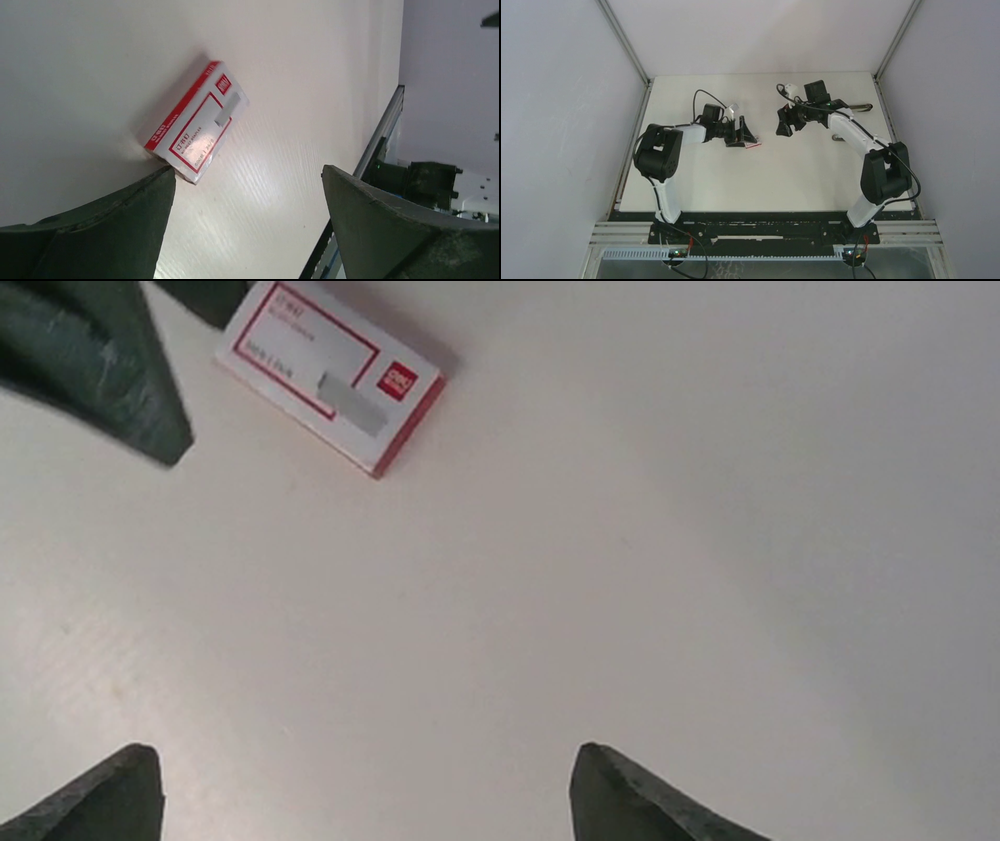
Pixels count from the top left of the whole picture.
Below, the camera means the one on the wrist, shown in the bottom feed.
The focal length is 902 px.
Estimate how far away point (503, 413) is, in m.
0.282
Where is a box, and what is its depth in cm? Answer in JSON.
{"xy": [333, 367], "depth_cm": 29.2}
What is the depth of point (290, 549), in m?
0.302
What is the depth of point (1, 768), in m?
0.334
